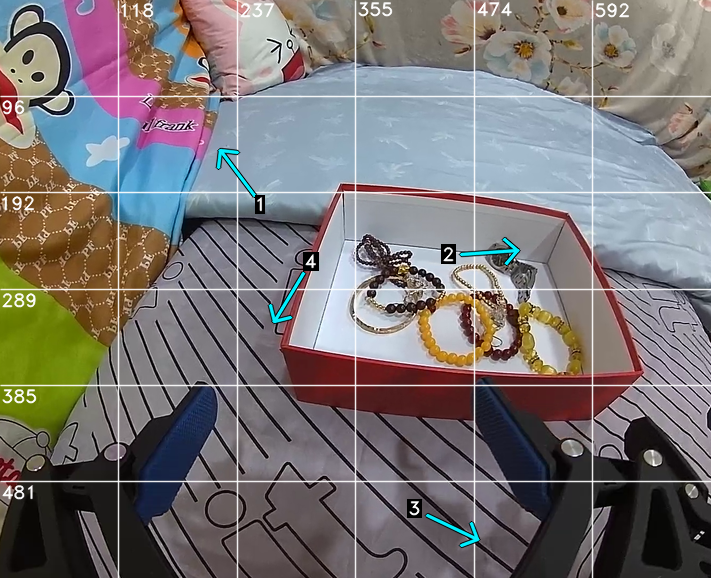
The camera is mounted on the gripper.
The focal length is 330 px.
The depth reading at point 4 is 26 centimeters.
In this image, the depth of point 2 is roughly 30 centimeters.
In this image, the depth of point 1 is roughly 42 centimeters.
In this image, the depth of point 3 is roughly 14 centimeters.
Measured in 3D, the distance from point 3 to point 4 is 22 centimeters.
